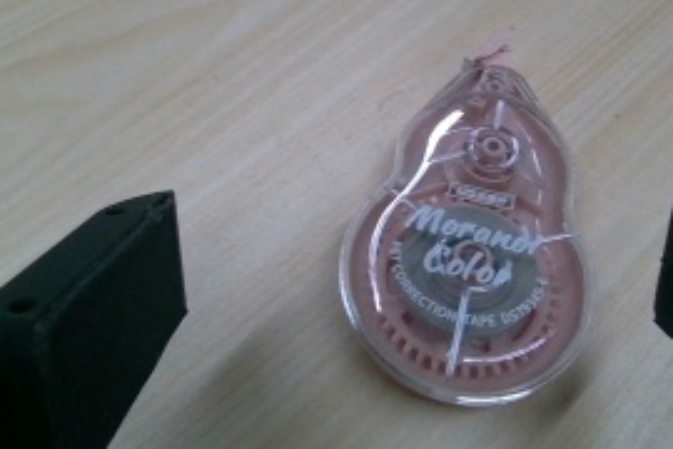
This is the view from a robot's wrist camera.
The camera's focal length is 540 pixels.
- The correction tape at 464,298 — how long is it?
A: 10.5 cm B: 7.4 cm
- B
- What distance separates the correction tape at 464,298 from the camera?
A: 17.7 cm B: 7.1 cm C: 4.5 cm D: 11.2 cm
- D
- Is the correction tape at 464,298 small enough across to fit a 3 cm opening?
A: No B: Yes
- A
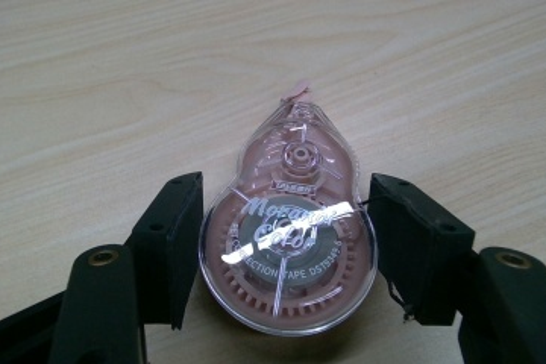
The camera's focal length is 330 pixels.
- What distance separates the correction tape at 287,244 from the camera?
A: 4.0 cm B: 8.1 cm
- B
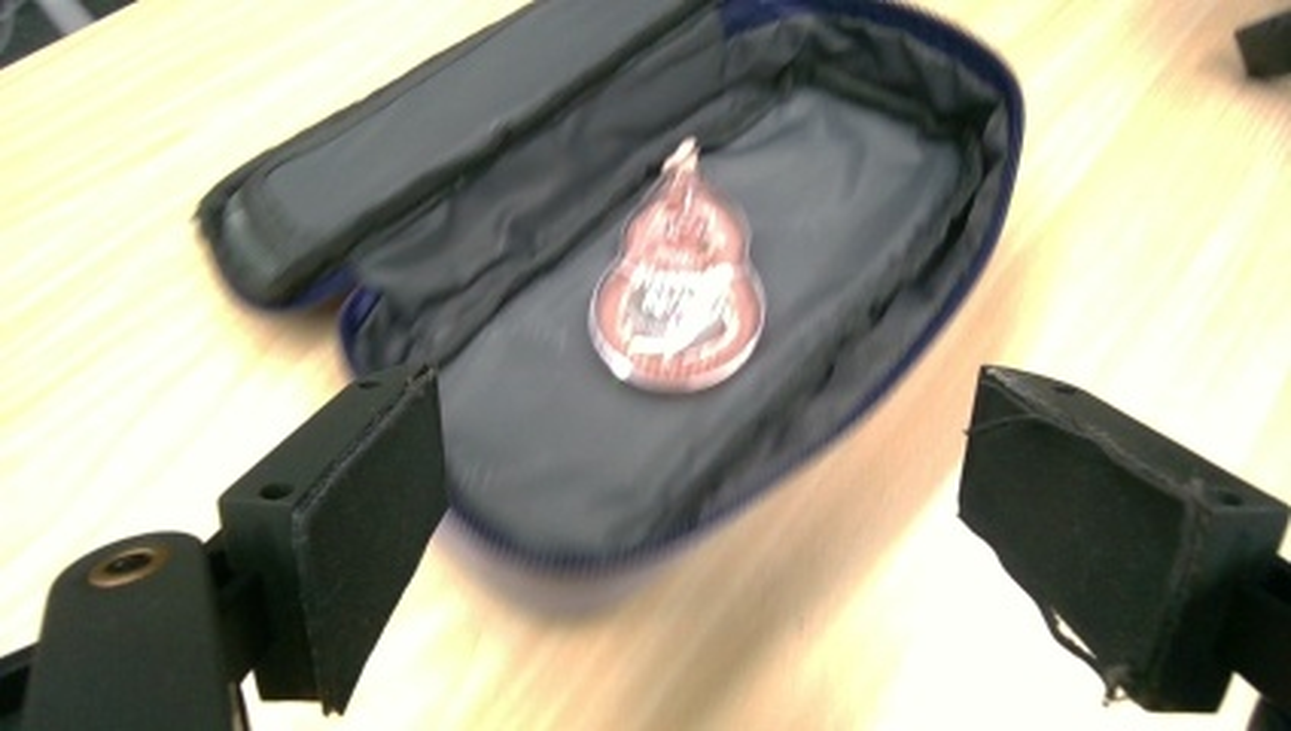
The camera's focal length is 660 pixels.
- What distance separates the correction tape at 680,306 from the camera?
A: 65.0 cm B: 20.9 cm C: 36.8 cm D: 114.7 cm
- B
